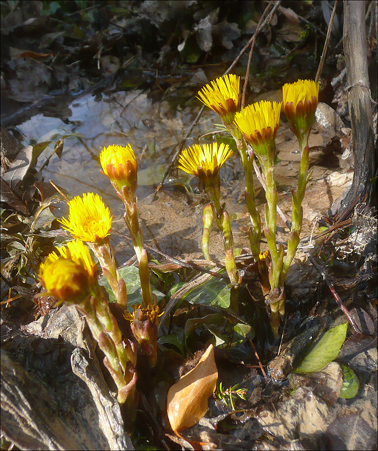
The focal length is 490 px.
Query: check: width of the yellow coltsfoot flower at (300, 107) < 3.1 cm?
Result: yes
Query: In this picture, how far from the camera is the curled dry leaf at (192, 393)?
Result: 22.9 cm
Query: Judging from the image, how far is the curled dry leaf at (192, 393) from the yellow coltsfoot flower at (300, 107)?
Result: 14.3 cm
